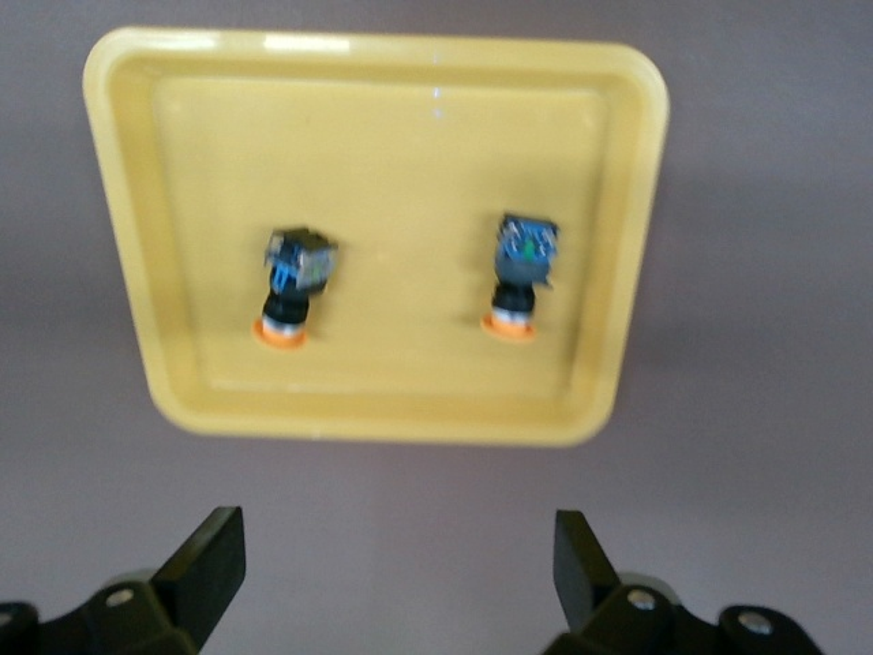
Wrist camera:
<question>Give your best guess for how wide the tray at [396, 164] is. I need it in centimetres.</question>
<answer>33.8cm</answer>
